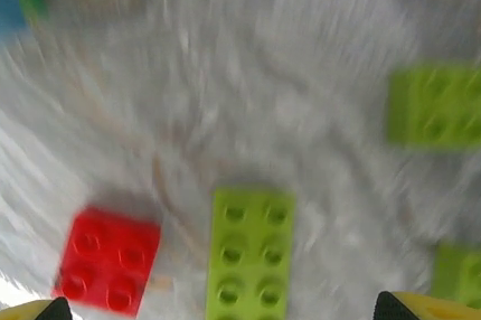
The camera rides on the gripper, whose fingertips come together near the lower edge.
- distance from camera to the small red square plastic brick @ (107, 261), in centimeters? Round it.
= 16
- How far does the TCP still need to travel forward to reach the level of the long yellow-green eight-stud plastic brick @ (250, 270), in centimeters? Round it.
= 6
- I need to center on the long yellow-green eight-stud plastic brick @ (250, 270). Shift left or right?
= right
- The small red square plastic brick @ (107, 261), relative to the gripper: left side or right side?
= left
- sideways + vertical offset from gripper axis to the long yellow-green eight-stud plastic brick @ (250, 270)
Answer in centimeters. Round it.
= 1 to the right / 4 down
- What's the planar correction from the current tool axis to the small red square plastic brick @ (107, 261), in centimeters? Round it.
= 4 to the left / 3 down
